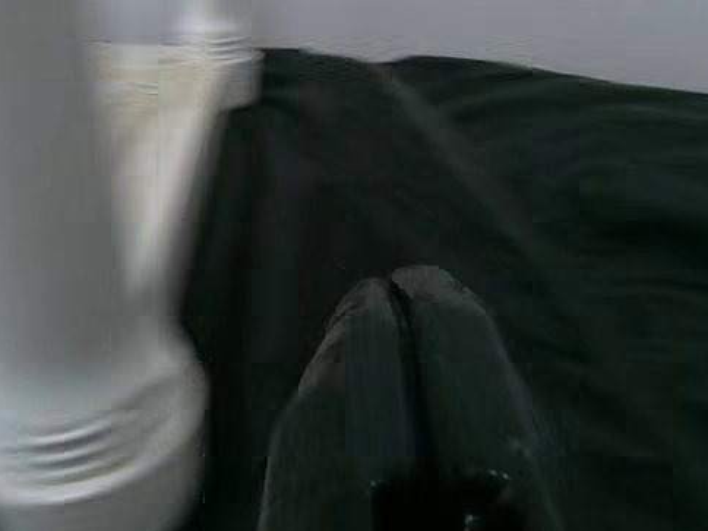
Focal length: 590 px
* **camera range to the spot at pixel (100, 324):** 12.0cm
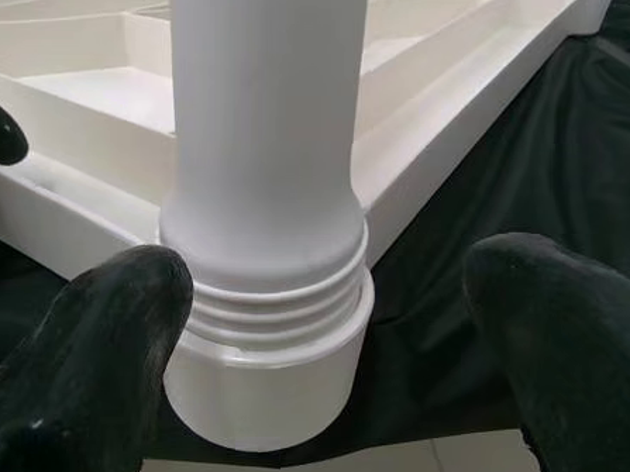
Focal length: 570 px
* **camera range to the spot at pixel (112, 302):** 7.2cm
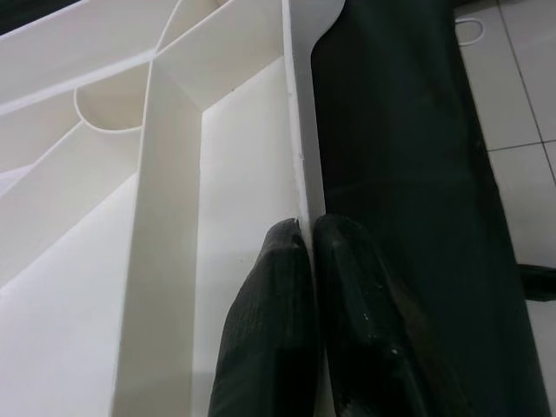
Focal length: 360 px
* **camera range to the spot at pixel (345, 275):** 6.6cm
